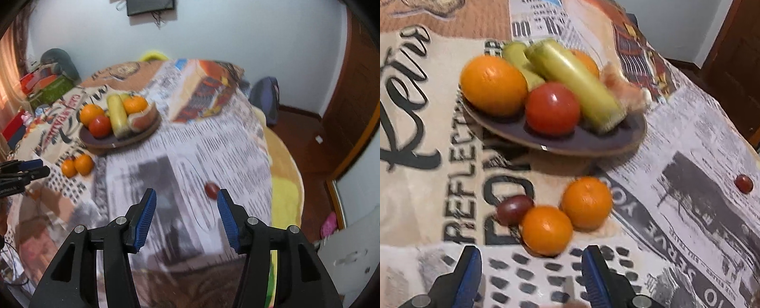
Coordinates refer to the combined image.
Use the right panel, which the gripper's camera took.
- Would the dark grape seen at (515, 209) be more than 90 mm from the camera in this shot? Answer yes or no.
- Yes
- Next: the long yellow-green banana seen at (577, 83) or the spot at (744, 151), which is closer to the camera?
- The long yellow-green banana seen at (577, 83)
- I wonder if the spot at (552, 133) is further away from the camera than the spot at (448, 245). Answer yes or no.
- Yes
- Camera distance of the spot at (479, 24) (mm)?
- 388 mm
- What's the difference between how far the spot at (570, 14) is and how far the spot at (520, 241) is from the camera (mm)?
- 292 mm
